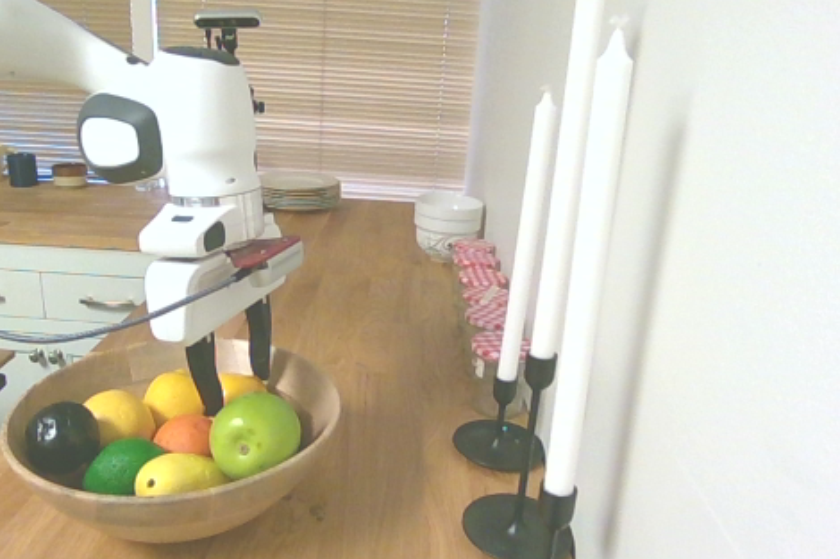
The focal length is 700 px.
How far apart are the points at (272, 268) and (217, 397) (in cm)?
14.9
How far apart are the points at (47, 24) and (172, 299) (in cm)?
35.4
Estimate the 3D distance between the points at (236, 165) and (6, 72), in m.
0.303
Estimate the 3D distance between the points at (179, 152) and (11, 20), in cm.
25.6
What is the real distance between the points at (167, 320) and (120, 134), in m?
0.174
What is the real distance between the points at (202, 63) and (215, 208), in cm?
12.6
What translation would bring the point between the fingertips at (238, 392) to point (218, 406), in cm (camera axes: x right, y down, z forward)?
-1.1, 0.6, -4.9
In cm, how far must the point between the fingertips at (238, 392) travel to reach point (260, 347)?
5.4
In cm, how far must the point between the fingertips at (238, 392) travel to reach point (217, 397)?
5.5
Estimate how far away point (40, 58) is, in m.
0.748
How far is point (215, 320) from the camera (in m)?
0.660
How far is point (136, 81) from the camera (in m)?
0.638
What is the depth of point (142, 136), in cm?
62.7
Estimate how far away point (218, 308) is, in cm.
66.3
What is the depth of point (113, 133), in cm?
63.4
